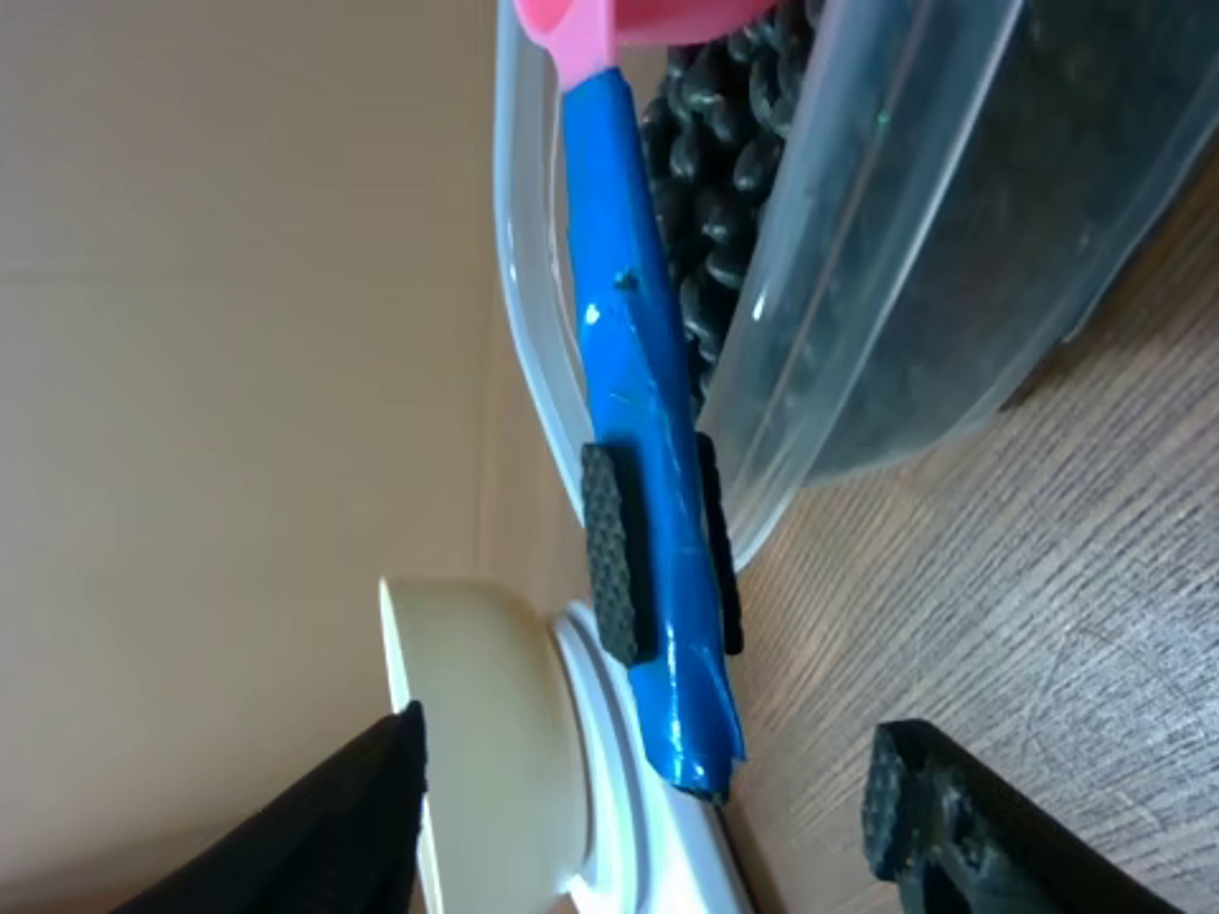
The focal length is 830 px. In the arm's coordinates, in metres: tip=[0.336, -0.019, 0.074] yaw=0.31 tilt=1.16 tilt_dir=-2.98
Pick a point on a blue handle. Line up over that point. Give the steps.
Blue handle: pixel (631, 331)
Where the gripper would land: (685, 750)
Offset right in the image ~ -0.014 m
Offset up in the image ~ 0.048 m
Image right, in the arm's axes = (cos(yaw), sin(yaw)) = (cos(0.31), sin(0.31)) = (0.952, 0.305)
Image up, in the arm's axes = (-sin(yaw), cos(yaw)) = (-0.305, 0.952)
Move = offset right * image right + offset up * image up = -0.014 * (0.952, 0.305) + 0.048 * (-0.305, 0.952) = (-0.028, 0.041) m
Goal = tip + move = (0.336, -0.019) + (-0.028, 0.041) = (0.308, 0.022) m
Distance to move = sqrt((-0.028)**2 + 0.041**2) = 0.050 m
Lined up before moving (within 0.02 m)? 0.050 >= 0.02, so no
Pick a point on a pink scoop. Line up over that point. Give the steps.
Pink scoop: pixel (592, 36)
Where the gripper would land: (685, 750)
Offset right in the image ~ -0.028 m
Offset up in the image ~ 0.080 m
Image right, in the arm's axes = (cos(yaw), sin(yaw)) = (cos(0.31), sin(0.31)) = (0.952, 0.305)
Image up, in the arm's axes = (-sin(yaw), cos(yaw)) = (-0.305, 0.952)
Move = offset right * image right + offset up * image up = -0.028 * (0.952, 0.305) + 0.080 * (-0.305, 0.952) = (-0.051, 0.068) m
Goal = tip + move = (0.336, -0.019) + (-0.051, 0.068) = (0.285, 0.049) m
Distance to move = sqrt((-0.051)**2 + 0.068**2) = 0.085 m
Lined up before moving (within 0.02 m)? 0.085 >= 0.02, so no
